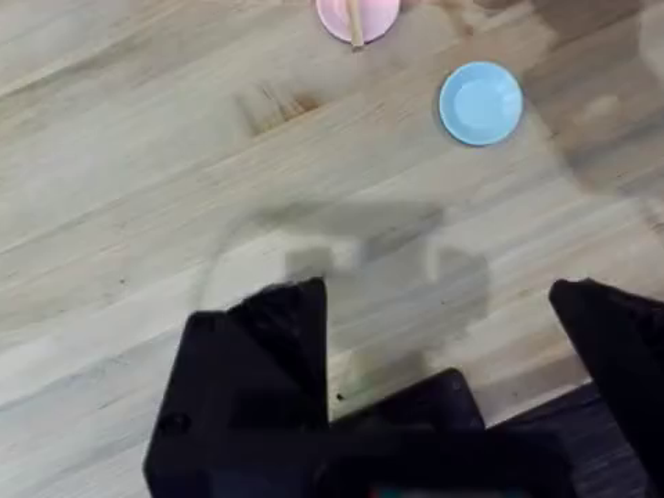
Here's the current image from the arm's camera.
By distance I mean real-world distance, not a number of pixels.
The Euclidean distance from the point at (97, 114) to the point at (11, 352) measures twenty-five centimetres.
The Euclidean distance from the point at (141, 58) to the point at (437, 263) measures thirty-five centimetres.
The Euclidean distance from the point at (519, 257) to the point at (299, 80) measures twenty-eight centimetres.
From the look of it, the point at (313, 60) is forty-nine centimetres from the camera.
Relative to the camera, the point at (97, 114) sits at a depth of forty-nine centimetres.
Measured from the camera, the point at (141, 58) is forty-nine centimetres away.
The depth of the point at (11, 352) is forty-nine centimetres.
